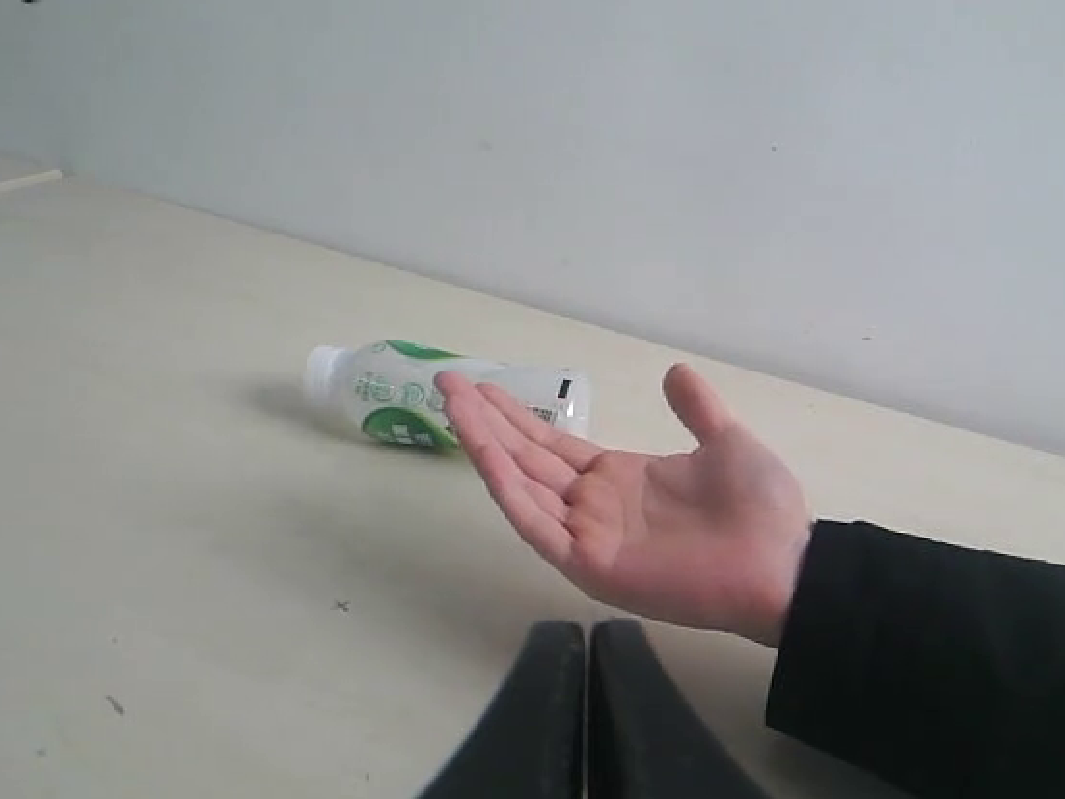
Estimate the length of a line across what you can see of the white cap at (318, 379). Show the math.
Real size: about 3.6 cm
Opposite edges: (310, 402), (331, 348)
Size in the image = sqrt((331 - 310)^2 + (402 - 348)^2) = 58 px
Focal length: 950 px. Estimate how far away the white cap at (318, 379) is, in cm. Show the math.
Depth = focal length * real size / size in the image = 950 * 3.6 / 58 = 59.0 cm
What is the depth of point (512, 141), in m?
0.754
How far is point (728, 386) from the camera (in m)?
0.709
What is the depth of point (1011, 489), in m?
0.617
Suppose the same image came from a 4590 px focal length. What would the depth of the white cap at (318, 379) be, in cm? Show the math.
Depth = focal length * real size / size in the image = 4590 * 3.6 / 58 = 284.9 cm
